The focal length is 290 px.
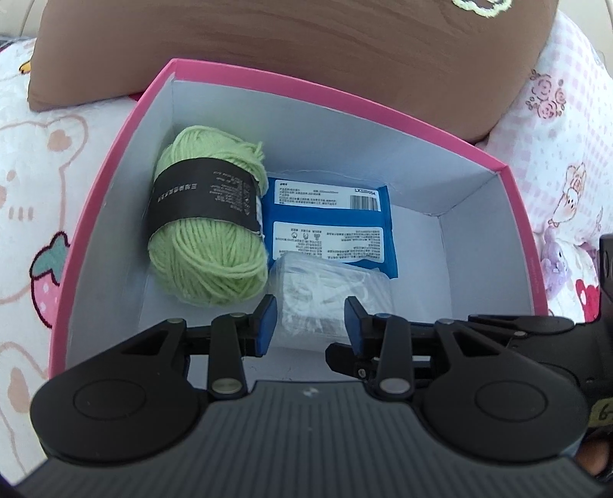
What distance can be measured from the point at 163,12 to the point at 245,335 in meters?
0.26

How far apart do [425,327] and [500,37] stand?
0.34 m

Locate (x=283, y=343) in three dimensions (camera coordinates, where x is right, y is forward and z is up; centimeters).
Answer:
(-1.6, 17.5, -6.9)

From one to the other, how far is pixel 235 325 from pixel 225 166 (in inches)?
3.82

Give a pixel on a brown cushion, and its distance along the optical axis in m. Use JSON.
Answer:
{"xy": [287, 50], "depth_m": 0.229}

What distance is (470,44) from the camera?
0.749ft

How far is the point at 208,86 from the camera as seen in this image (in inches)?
6.18

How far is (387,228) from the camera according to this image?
0.23 meters

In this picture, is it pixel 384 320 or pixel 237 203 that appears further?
pixel 237 203

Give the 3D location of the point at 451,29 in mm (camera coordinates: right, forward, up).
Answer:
(152, 215, 219)

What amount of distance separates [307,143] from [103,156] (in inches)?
7.24

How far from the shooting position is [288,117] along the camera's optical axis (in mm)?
185

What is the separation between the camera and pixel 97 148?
20.2 centimetres

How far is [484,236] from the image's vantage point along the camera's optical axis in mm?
231

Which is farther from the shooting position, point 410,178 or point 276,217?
point 410,178

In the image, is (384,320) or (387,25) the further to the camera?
(387,25)

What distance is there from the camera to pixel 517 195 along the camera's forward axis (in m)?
0.20

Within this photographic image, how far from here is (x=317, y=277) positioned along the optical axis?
197mm
